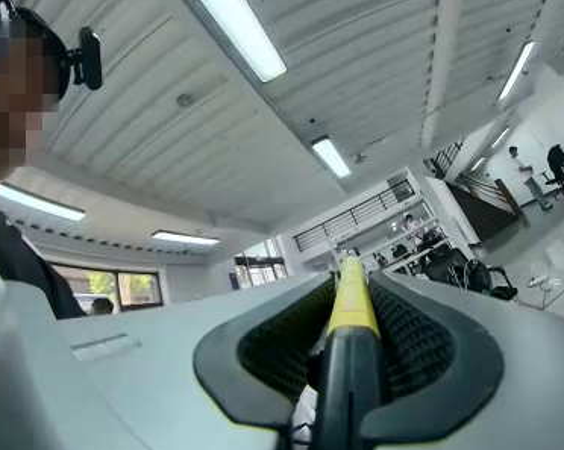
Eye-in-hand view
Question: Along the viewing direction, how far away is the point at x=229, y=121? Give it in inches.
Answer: 82.2 in.

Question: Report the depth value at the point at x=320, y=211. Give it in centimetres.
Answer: 473.0 cm.

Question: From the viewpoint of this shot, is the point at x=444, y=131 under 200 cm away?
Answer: No.

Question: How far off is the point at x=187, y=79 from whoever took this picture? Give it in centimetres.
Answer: 152.4 cm.

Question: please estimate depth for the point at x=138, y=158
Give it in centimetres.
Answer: 219.8 cm.

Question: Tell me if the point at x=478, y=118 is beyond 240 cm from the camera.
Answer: Yes.

